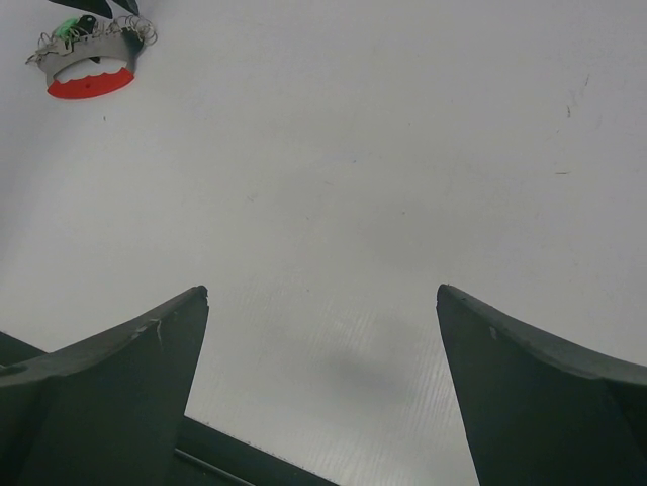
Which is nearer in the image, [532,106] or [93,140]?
[532,106]

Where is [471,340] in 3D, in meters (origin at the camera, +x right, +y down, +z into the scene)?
(0.043, 0.027, 0.114)

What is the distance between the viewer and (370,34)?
45.7 cm

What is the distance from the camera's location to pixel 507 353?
9.2 centimetres

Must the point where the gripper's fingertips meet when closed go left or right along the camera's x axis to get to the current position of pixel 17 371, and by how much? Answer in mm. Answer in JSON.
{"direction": "left", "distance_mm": 57}

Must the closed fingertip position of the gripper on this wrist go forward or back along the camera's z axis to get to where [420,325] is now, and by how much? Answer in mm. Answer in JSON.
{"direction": "forward", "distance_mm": 219}

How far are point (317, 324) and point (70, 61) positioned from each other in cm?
47.2

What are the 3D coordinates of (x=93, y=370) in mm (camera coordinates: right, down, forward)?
(-46, 24, 77)

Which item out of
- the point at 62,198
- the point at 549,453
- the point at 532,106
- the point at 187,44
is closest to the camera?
the point at 549,453

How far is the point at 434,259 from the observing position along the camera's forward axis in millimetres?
382

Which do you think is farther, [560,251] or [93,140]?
[93,140]

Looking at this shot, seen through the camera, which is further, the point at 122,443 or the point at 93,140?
the point at 93,140

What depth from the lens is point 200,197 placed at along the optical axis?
1.429 ft

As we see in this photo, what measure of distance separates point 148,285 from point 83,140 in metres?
0.211

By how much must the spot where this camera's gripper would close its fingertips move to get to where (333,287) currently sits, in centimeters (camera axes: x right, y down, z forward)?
(1.0, 2.1, 24.0)

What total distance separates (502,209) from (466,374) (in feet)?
1.004

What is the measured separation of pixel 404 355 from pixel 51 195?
17.46 inches

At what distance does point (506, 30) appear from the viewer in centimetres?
43.5

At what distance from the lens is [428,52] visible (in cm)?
44.1

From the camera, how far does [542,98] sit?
0.409 meters

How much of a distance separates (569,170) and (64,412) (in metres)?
0.441

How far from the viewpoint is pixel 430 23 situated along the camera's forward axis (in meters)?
0.450

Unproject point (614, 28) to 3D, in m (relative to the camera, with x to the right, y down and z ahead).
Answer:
(0.309, -0.233, 0.417)

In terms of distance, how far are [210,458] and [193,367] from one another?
0.289m

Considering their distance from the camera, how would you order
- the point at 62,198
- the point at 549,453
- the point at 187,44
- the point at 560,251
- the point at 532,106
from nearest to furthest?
the point at 549,453 → the point at 560,251 → the point at 532,106 → the point at 62,198 → the point at 187,44

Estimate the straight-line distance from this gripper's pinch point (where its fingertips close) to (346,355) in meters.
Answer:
0.238

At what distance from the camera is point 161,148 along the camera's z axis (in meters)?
0.460
